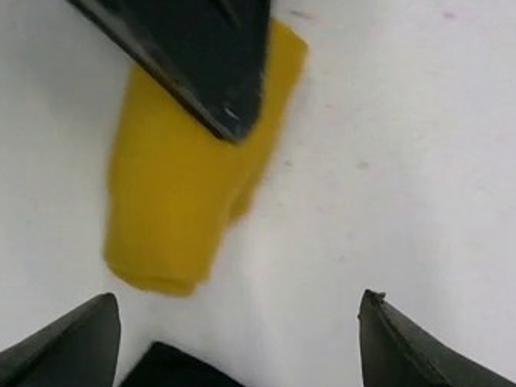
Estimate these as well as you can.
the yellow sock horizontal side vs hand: Left.
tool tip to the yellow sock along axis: 4.2 cm.
